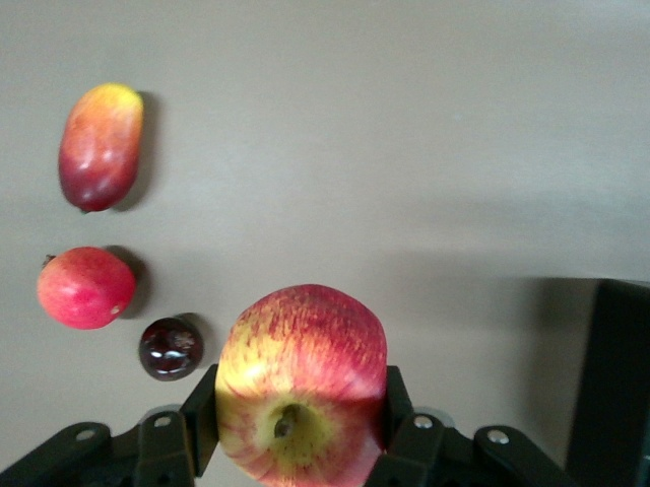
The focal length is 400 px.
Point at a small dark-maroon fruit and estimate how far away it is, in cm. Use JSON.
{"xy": [171, 349], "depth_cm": 36.7}
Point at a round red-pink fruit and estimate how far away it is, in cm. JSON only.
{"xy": [85, 286], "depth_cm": 35.0}
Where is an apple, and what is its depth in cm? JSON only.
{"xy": [302, 365], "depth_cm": 12.4}
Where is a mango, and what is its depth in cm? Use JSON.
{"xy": [101, 148], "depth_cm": 34.4}
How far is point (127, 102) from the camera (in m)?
0.35
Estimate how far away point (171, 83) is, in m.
0.38
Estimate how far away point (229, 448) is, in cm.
13.2
